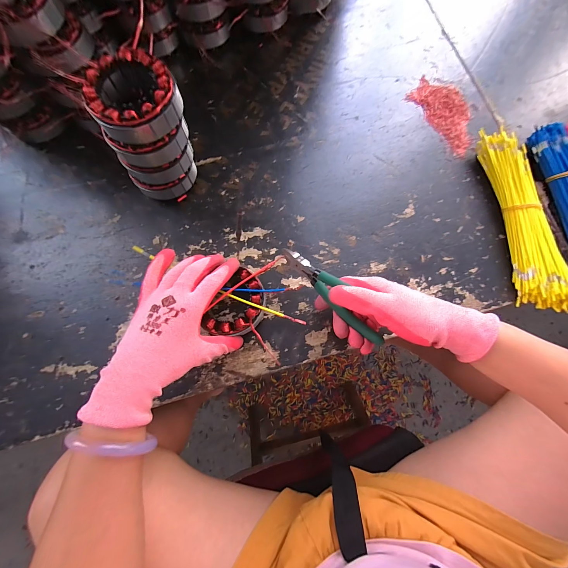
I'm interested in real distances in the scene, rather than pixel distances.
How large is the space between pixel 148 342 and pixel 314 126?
40.1 cm

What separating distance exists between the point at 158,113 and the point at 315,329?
0.290 m

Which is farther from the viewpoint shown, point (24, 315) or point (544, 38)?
point (544, 38)

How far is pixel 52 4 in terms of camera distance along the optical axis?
29.1 cm

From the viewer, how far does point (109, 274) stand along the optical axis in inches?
13.87

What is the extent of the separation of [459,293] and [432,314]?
0.517 feet

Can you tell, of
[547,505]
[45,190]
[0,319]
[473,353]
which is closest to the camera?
[473,353]

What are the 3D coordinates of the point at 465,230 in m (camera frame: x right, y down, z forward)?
(0.260, -0.076, 0.369)

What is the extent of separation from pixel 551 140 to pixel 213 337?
54.4 cm

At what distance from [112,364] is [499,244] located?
1.612ft

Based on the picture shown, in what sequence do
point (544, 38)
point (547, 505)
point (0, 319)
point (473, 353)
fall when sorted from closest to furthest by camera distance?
point (473, 353) < point (547, 505) < point (0, 319) < point (544, 38)

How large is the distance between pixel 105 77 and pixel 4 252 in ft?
0.925

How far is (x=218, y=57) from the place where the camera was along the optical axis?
0.464 metres

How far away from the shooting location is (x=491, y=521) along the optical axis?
0.311 meters

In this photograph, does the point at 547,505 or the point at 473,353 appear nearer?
the point at 473,353

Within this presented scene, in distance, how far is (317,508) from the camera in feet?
1.073

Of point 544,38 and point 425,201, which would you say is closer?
point 425,201

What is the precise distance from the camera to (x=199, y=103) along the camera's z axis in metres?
0.435

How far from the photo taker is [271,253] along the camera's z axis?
363 mm

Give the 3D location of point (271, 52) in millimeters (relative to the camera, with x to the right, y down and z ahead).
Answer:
(-22, -411, 457)

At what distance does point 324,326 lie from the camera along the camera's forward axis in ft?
1.092

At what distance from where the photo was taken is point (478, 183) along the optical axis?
0.388 meters

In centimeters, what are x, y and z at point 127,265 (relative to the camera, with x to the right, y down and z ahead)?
(-21.6, -2.5, 35.5)
